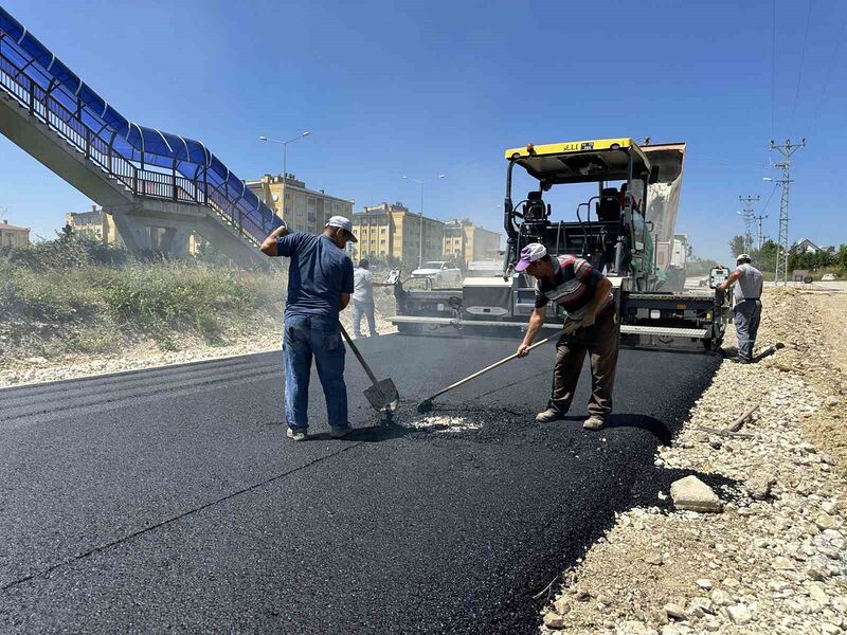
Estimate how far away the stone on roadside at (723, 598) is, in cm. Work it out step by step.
Edges: (709, 597), (732, 597)
Physical size ≈ 8.6 cm
Size in the image = 732 − 709 = 23 px
Focal length ≈ 570 px
Depth = focal length × physical size / size in the image = 570 × 8.6 / 23 = 213.1 cm
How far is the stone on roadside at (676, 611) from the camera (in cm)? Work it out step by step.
Edges: (662, 608), (687, 615)
Physical size ≈ 9.4 cm
Size in the image = √((687 − 662)² + (615 − 608)²) = 26 px
Depth = focal length × physical size / size in the image = 570 × 9.4 / 26 = 206.1 cm
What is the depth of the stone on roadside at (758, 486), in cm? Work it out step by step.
Edges: (744, 482), (776, 482)
Physical size ≈ 18.5 cm
Size in the image = 776 − 744 = 32 px
Depth = focal length × physical size / size in the image = 570 × 18.5 / 32 = 329.5 cm
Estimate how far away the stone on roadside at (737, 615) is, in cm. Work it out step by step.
Edges: (727, 614), (751, 614)
Physical size ≈ 8.9 cm
Size in the image = 751 − 727 = 24 px
Depth = focal length × physical size / size in the image = 570 × 8.9 / 24 = 211.4 cm
